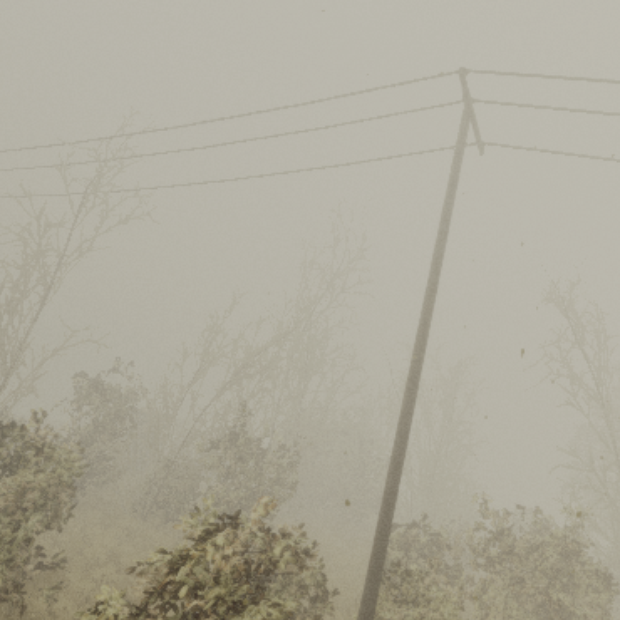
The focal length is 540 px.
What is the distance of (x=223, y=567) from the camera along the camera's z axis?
6957 millimetres

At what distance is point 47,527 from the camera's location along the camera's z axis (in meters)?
10.3

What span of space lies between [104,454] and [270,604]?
15.8 metres

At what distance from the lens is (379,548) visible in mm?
9698

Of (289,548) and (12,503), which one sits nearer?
(289,548)

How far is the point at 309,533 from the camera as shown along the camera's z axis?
22.4 m

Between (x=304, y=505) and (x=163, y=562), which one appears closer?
(x=163, y=562)

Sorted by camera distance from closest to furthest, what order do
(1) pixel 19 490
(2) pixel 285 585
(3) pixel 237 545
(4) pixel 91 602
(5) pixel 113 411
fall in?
1. (3) pixel 237 545
2. (2) pixel 285 585
3. (1) pixel 19 490
4. (4) pixel 91 602
5. (5) pixel 113 411

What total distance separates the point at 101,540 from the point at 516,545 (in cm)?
1071

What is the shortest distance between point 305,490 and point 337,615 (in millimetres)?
12272

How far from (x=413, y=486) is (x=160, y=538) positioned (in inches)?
523

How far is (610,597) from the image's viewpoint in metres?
11.3

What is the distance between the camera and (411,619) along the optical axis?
956 cm

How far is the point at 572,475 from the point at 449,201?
30.6m

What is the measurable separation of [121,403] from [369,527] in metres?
14.7

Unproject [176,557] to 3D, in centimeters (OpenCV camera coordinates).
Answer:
(-170, 330, 757)

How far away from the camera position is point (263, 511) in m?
7.88

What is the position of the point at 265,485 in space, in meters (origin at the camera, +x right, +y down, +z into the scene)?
(-1.25, 5.62, 17.73)

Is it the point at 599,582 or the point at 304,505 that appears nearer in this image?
the point at 599,582

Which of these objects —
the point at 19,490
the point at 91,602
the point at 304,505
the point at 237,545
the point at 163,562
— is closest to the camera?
the point at 237,545

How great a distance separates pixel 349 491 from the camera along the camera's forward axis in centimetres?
2743

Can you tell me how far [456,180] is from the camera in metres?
11.4

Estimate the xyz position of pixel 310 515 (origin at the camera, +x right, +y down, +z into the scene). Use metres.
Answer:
(0.30, 10.38, 27.74)
